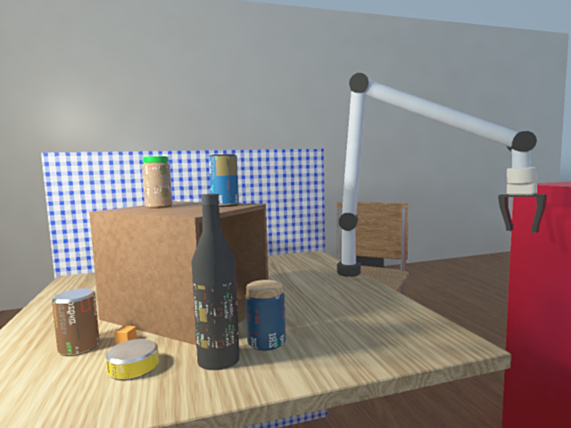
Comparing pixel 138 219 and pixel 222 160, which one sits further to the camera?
pixel 222 160

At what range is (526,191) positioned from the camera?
1033 mm

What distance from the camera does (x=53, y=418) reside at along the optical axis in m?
0.535

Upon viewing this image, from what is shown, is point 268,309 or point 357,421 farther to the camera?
point 357,421

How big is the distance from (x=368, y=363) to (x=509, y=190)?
2.338 ft

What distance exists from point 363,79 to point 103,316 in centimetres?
91.9

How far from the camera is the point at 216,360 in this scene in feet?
2.127

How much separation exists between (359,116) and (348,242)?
38.1 centimetres

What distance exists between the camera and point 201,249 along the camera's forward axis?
0.638 meters

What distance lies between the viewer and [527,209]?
1.254 metres

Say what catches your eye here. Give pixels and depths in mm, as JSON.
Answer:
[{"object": "can", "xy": [76, 321], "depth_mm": 708}, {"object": "jar", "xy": [157, 182], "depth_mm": 877}, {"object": "bottle", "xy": [215, 293], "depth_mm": 634}]

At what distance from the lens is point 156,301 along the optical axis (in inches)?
30.84

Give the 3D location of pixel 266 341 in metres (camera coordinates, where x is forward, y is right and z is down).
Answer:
(0.707, -0.036, 0.239)

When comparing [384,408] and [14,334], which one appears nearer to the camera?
[14,334]

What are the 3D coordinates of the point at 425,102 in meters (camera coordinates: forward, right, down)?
(1.066, 0.393, -0.313)

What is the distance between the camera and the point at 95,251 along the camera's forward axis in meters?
0.859

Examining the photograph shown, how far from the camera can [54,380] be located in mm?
634

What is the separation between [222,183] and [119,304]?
35.3 cm
